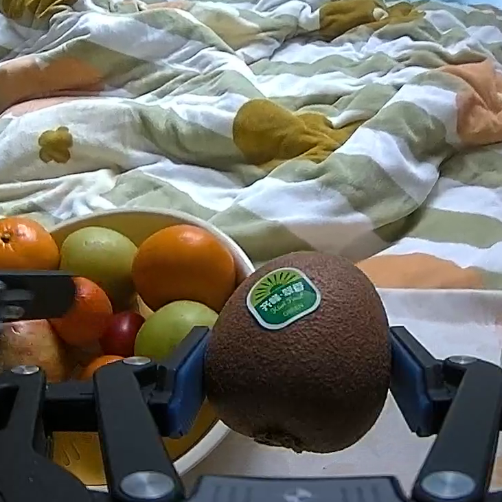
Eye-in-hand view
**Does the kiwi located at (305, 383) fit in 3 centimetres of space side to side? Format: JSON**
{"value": false}

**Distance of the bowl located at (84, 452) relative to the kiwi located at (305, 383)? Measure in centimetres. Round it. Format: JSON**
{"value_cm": 18}

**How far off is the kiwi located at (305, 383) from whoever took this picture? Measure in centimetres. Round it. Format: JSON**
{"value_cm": 11}

